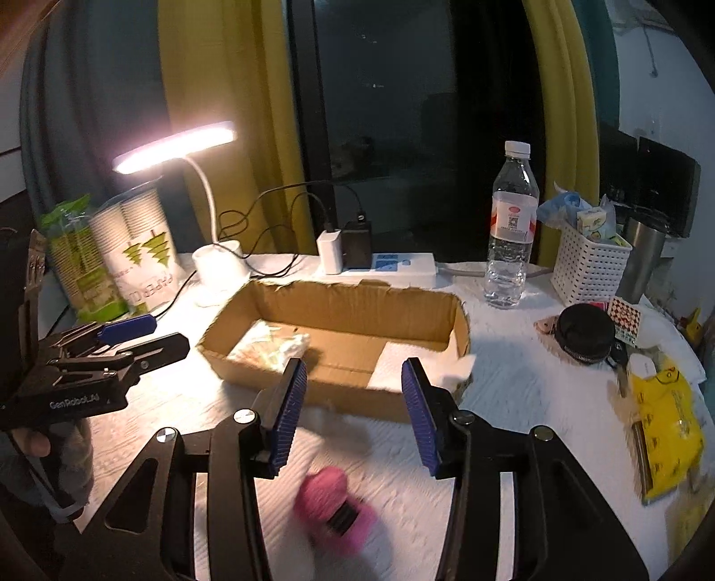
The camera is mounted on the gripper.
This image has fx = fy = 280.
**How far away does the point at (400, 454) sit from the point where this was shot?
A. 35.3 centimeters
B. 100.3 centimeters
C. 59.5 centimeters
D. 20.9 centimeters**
D

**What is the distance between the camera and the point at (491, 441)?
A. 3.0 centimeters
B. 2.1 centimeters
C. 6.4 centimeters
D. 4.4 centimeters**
C

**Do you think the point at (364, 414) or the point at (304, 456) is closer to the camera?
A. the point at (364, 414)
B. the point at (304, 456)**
B

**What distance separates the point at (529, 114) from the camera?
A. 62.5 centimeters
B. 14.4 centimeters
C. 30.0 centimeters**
A

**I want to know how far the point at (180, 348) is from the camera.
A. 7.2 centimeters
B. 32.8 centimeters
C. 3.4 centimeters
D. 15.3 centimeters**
D

